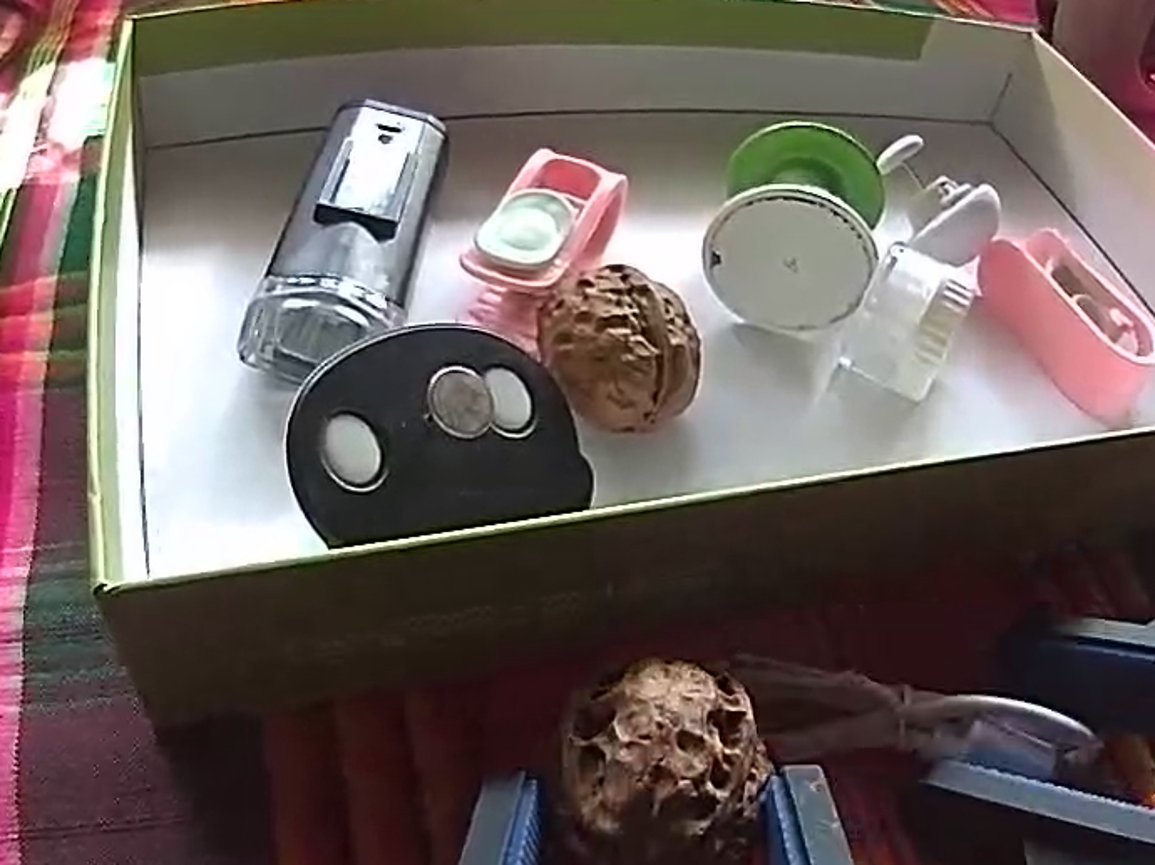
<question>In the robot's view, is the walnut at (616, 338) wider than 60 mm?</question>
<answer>No</answer>
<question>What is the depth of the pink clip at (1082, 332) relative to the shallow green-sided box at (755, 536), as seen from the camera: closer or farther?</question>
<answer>Farther</answer>
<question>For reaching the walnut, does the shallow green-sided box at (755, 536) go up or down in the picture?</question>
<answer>Up</answer>
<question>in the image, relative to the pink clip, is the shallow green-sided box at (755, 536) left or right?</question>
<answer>Left</answer>
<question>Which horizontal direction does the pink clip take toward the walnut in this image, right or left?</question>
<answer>Left</answer>
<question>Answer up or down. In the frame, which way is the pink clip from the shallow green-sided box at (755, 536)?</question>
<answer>Up</answer>
